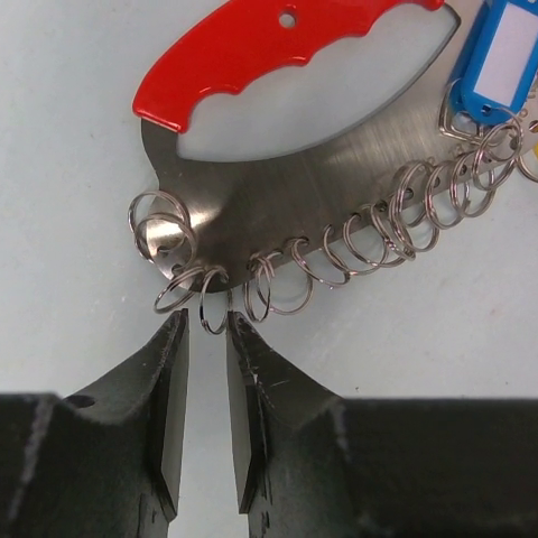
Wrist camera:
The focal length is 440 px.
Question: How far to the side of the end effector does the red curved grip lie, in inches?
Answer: right: 0.5 in

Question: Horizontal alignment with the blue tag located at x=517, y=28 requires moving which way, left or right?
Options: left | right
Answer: right

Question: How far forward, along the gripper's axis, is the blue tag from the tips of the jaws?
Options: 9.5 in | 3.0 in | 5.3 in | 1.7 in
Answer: 3.0 in

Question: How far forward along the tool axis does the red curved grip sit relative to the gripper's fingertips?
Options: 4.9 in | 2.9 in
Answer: 2.9 in

